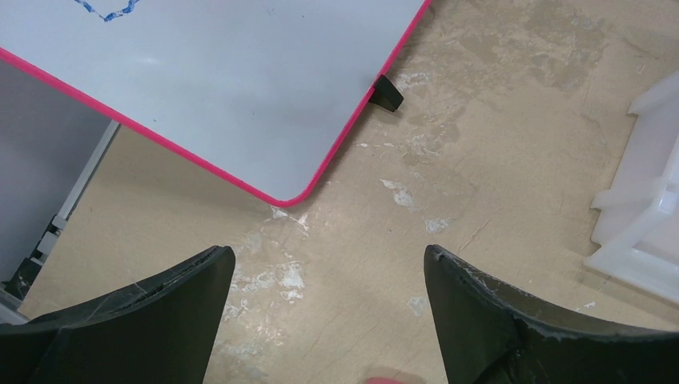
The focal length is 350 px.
Given that the pink-edged whiteboard seen at (x=236, y=78) won't move, must the white bin seen at (x=635, y=234) go left or right to reach it? left
Looking at the frame, which way is the white bin seen at (x=635, y=234) from the pink-edged whiteboard seen at (x=236, y=78), up or down? down
